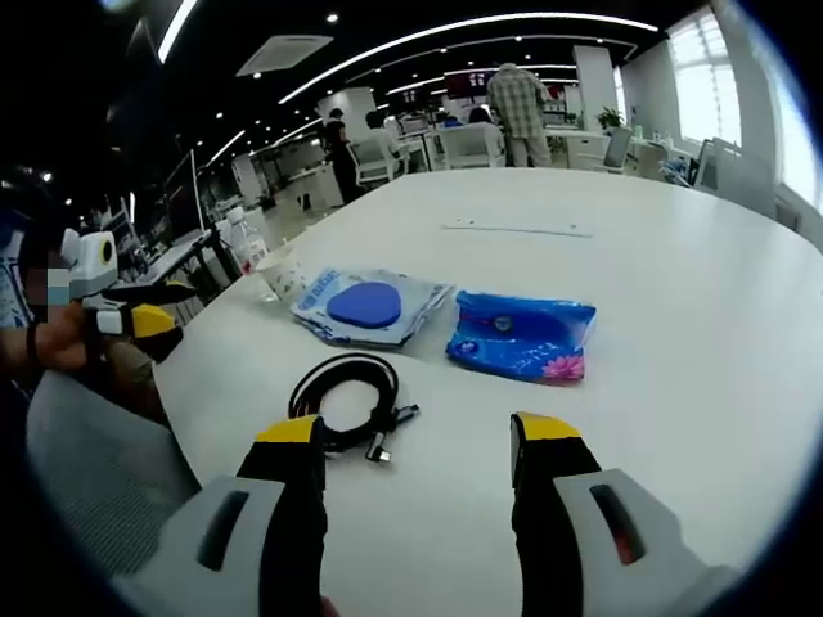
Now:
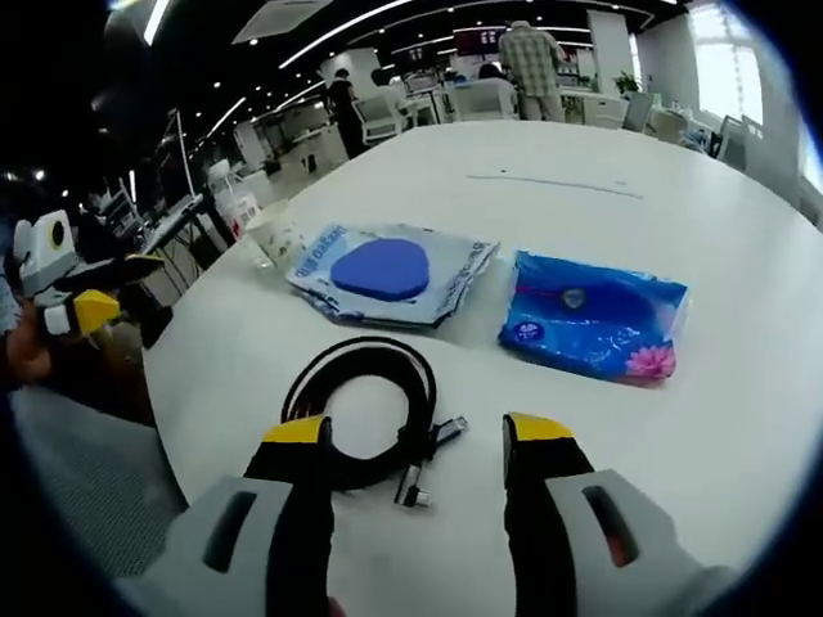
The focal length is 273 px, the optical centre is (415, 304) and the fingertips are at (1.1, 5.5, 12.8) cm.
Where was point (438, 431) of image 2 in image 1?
[398, 413]
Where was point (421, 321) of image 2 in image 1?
[391, 342]
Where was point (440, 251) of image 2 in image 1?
[410, 291]
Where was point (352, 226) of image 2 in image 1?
[344, 271]
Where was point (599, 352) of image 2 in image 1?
[521, 362]
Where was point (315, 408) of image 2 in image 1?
[312, 406]
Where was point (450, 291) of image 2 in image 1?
[413, 320]
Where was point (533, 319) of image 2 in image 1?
[471, 339]
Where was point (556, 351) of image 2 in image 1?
[486, 361]
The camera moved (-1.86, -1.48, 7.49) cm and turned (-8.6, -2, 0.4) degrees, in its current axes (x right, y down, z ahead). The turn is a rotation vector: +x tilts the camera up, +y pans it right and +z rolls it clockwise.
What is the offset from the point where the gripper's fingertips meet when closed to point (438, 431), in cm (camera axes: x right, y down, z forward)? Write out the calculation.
Match in image 1: (398, 413)
Lens distortion: small
With the camera's turn undone = (398, 413) rotated by (8.6, 2, -0.4) degrees = (409, 368)
Shift in y = 368 − 431 = -63 px
Pixels from centre = 368 − 304 = 64 px
Depth = (focal length × move down − pixels from centre × move ahead) ÷ shift = (273 × (-1.48) − 64 × 7.49) ÷ (-63) = (-404.04 − 479.36) ÷ (-63) = -883.4 ÷ (-63) = 14.0 cm
Right of the camera ≈ 1.3 cm
Down from the camera ≈ 7.1 cm
Offset = (right, down, depth) − fingertips = (1.3, 7.1, 14.0) − (1.1, 5.5, 12.8) = (0.2, 1.6, 1.2) cm
Would closing now pinch that exact spot? maybe
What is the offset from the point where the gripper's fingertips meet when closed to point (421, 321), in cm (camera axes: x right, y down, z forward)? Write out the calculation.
Match in image 1: (391, 342)
Lens distortion: small
With the camera's turn undone = (391, 342) rotated by (8.6, 2, -0.4) degrees = (401, 301)
Shift in x = 401 − 421 = -20 px
Pixels from centre = 401 − 415 = -14 px
Depth = (focal length × move right − pixels from centre × move ahead) ÷ shift = (273 × (-1.86) − (-14) × 7.49) ÷ (-20) = (-507.78 − (-104.86)) ÷ (-20) = -402.92 ÷ (-20) = 20.1 cm
Right of the camera = (x − centre x) × depth ÷ focal length = (421 − 415) × 20.1 ÷ 273 = 0.4 cm
Down from the camera = (y − centre y) × depth ÷ focal length = (321 − 304) × 20.1 ÷ 273 = 1.3 cm
Offset = (right, down, depth) − fingertips = (0.4, 1.3, 20.1) − (1.1, 5.5, 12.8) = (-0.7, -4.2, 7.3) cm
Would closing now pinch that exact spot? no
